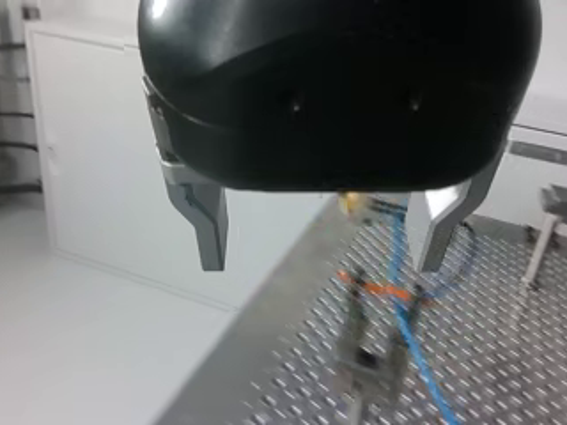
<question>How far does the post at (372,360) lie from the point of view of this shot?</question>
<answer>25.3cm</answer>
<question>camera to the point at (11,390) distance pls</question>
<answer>126.7cm</answer>
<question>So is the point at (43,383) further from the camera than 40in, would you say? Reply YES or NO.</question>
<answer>YES</answer>
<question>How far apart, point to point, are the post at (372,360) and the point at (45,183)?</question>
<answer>164.7cm</answer>
